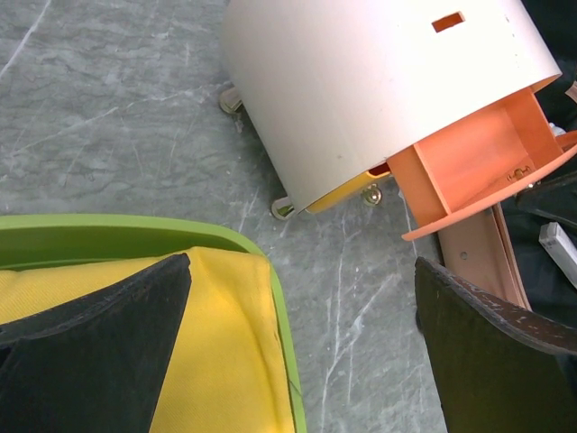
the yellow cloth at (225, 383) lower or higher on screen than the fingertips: lower
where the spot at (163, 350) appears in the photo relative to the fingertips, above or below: below
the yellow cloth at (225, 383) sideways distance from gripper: left by 5.5 centimeters
